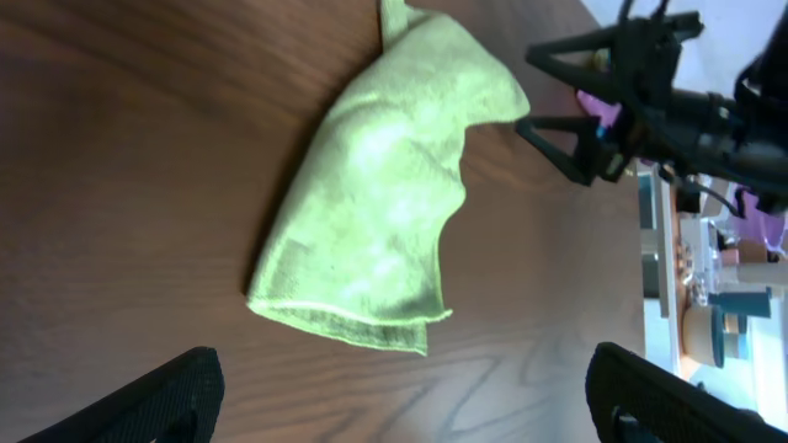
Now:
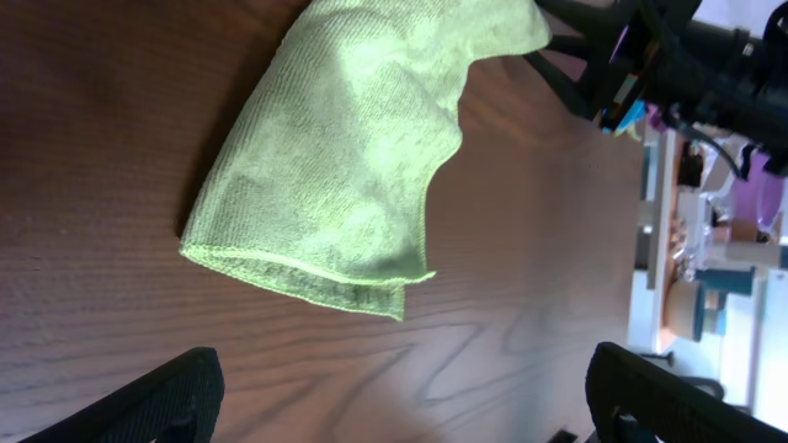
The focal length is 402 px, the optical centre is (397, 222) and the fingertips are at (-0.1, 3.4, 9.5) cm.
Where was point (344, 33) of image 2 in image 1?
[366, 122]
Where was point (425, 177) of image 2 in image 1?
[436, 229]
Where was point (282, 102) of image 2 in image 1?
[320, 179]
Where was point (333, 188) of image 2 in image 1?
[362, 245]
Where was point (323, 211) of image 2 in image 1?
[354, 264]
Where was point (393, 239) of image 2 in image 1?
[413, 284]
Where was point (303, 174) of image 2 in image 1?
[338, 235]
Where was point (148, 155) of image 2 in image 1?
[220, 230]
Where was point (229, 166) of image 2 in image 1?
[283, 234]
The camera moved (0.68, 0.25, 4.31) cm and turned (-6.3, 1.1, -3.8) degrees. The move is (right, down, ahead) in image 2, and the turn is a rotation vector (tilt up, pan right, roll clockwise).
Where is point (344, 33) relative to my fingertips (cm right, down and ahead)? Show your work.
In image 1: (366, 122)
Lens distortion: small
Corrected for the turn = (366, 122) rotated by (6.3, -1.1, 3.8) degrees = (365, 71)
Disparity in y = 71 − 33 = 38 px
Pixels from centre = 71 − 222 = -151 px
Depth = (focal length × move down − pixels from centre × move ahead) ÷ disparity = (402 × 0.25 − (-151) × 4.31) ÷ 38 = (100.5 − (-650.81)) ÷ 38 = 751.31 ÷ 38 = 19.8 cm
Right of the camera = (x − centre x) × depth ÷ focal length = (344 − 397) × 19.8 ÷ 402 = -2.6 cm
Down from the camera = (y − centre y) × depth ÷ focal length = (33 − 222) × 19.8 ÷ 402 = -9.3 cm
Offset = (right, down, depth) − fingertips = (-2.6, -9.3, 19.8) − (-0.1, 3.4, 9.5) = (-2.5, -12.7, 10.3) cm
Would the fingertips close on that exact spot? no
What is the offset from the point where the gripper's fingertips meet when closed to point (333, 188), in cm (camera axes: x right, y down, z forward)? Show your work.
In image 1: (362, 245)
Lens distortion: small
Corrected for the turn = (362, 245) rotated by (6.3, -1.1, 3.8) degrees = (354, 198)
Disparity in x = 354 − 333 = 21 px
Pixels from centre = 354 − 397 = -43 px
Depth = (focal length × move right − pixels from centre × move ahead) ÷ disparity = (402 × 0.68 − (-43) × 4.31) ÷ 21 = (273.36 − (-185.33)) ÷ 21 = 458.69 ÷ 21 = 21.8 cm
Right of the camera = (x − centre x) × depth ÷ focal length = (333 − 397) × 21.8 ÷ 402 = -3.5 cm
Down from the camera = (y − centre y) × depth ÷ focal length = (188 − 222) × 21.8 ÷ 402 = -1.8 cm
Offset = (right, down, depth) − fingertips = (-3.5, -1.8, 21.8) − (-0.1, 3.4, 9.5) = (-3.4, -5.2, 12.3) cm
Would the fingertips close on that exact spot? no
